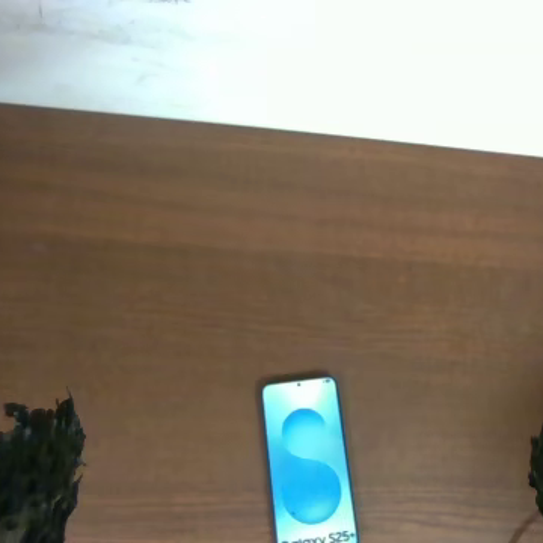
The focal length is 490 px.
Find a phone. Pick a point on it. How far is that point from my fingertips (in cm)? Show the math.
Where the fingertips would meet: pixel (311, 445), depth ≈ 9.5 cm
Phone: pixel (312, 507), depth ≈ 44.8 cm
Ahead = object depth - fingertip depth = 44.8 - 9.5 = 35.3 cm
Right of the fingertips ≈ -0.2 cm
Down from the fingertips ≈ 18.2 cm
Distance = √(ahead² + right² + down²) = √(35.3² + (-0.2)² + 18.2²) = 39.7 cm
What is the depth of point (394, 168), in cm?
57.0
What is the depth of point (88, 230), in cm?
50.1
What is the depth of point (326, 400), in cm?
47.5
